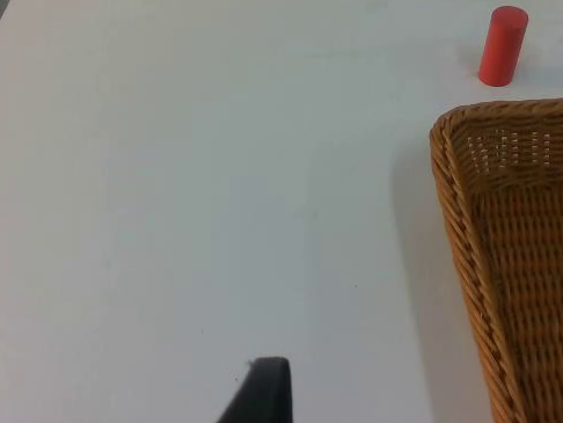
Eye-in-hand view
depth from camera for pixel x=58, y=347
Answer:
45.3 cm
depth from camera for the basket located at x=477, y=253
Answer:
41.4 cm
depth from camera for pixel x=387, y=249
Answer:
49.4 cm
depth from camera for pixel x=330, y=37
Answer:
66.2 cm
